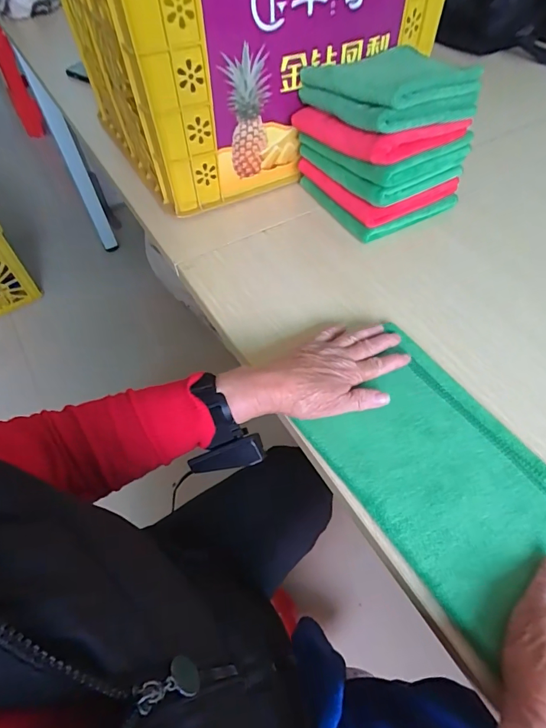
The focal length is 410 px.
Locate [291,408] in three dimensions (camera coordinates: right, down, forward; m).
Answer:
(0.020, 0.045, 0.380)

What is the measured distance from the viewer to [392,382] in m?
0.425

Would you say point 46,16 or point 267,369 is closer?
point 267,369

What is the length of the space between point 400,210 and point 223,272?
0.257m

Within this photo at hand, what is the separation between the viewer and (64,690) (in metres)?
0.138

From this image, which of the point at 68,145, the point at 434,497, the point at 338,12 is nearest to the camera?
the point at 434,497

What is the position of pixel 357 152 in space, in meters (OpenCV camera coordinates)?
(0.109, -0.260, 0.534)

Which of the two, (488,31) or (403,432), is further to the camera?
(488,31)

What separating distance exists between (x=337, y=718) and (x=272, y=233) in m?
0.590

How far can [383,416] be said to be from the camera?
40.3 centimetres

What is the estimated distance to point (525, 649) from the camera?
25.7 centimetres

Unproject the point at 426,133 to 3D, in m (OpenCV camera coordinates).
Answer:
(0.193, -0.279, 0.521)

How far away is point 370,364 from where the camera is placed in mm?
422

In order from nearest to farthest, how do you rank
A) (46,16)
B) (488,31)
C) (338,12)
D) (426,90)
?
(426,90) < (338,12) < (488,31) < (46,16)

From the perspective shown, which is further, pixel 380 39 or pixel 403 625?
pixel 403 625

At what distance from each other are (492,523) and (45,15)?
1.720 metres

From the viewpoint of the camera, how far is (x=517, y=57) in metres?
1.037

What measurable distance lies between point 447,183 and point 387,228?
11.1 cm

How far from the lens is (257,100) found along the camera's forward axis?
56.5 cm

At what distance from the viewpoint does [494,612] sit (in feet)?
0.951

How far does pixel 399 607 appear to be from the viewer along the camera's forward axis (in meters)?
0.959

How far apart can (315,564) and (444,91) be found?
964 millimetres

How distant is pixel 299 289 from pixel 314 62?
0.983 feet
